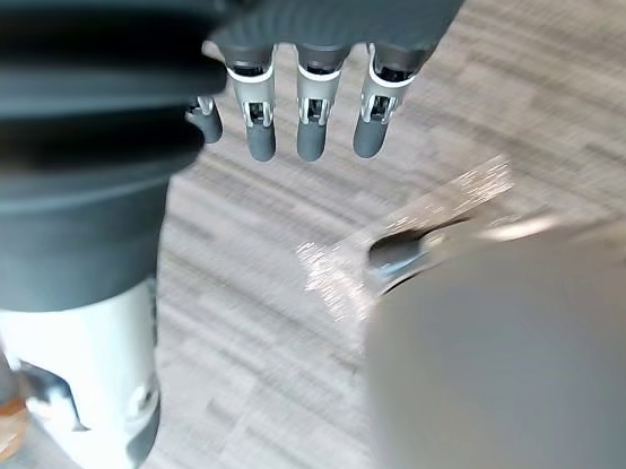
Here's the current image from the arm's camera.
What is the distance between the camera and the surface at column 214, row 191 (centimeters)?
Looks like 68.2 centimeters.
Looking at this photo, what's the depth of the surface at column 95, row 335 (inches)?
The surface at column 95, row 335 sits about 2.5 inches away.
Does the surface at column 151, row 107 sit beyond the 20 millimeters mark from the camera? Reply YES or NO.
YES
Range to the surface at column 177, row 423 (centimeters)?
Approximately 70.1 centimeters.
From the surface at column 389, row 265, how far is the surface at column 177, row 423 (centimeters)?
~55.6 centimeters
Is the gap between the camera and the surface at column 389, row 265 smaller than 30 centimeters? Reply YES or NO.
NO
